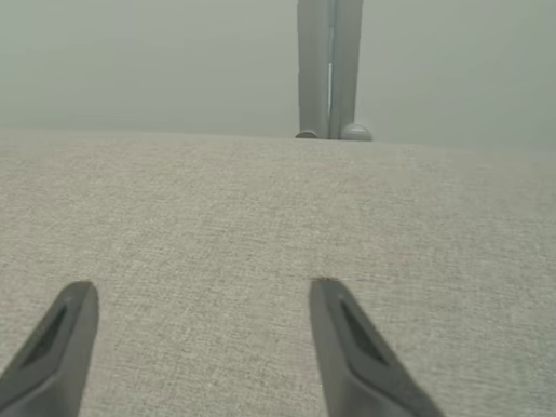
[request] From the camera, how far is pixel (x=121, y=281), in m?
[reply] Approx. 0.257 meters.
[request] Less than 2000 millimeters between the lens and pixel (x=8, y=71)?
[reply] Yep.
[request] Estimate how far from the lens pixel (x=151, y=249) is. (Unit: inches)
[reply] Approx. 11.0 inches.
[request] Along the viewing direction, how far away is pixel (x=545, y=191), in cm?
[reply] Approx. 33.2 centimeters.
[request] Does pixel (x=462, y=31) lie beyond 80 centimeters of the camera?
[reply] Nope.
